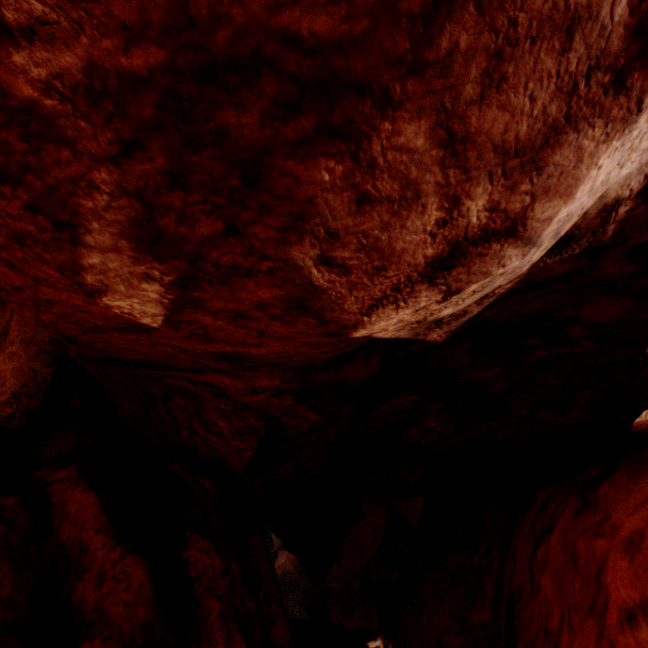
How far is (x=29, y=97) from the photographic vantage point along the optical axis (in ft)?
5.42

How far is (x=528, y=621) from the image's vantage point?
13.4 feet

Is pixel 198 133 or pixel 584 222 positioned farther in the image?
pixel 584 222

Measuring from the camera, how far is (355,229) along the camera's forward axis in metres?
2.22

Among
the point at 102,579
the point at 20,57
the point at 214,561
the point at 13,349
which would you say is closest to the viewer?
the point at 20,57

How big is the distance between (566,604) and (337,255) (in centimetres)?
437

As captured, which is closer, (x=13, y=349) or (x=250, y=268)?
(x=250, y=268)

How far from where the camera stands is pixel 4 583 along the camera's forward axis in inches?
155

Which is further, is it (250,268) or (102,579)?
(102,579)

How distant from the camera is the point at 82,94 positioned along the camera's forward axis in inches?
66.0

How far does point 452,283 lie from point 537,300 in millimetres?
1913

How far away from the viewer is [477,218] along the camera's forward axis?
2.36 metres

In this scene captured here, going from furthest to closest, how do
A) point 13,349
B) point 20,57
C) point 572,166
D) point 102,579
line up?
point 13,349
point 102,579
point 572,166
point 20,57

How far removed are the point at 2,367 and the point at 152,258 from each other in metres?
5.95

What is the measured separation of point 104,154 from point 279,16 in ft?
3.75

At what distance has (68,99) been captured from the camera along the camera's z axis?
1.68m

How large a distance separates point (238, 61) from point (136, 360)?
12.4 ft

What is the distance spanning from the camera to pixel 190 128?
1830mm

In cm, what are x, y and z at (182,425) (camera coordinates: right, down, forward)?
(-221, 158, 534)

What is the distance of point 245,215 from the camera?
84.7 inches

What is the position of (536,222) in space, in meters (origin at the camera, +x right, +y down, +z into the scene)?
(1.59, -0.75, 2.52)

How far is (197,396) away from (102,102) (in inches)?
146

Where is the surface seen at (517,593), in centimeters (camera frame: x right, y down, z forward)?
(259, 359, 451)
